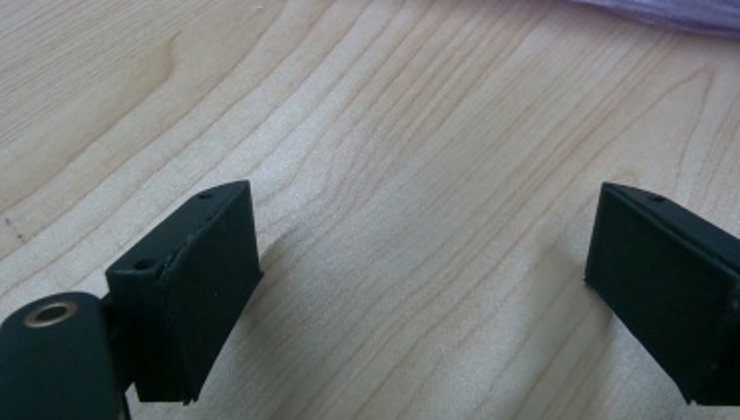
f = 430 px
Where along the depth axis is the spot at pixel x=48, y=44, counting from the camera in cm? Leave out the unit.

13.9

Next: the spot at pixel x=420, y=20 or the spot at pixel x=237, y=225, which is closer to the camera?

spot at pixel x=237, y=225

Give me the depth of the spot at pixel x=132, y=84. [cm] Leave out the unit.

13.1

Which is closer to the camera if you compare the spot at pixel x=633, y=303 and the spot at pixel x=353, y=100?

spot at pixel x=633, y=303

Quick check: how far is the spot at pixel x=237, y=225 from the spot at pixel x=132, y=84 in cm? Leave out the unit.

7.8

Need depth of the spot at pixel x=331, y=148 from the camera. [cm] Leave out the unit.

11.8

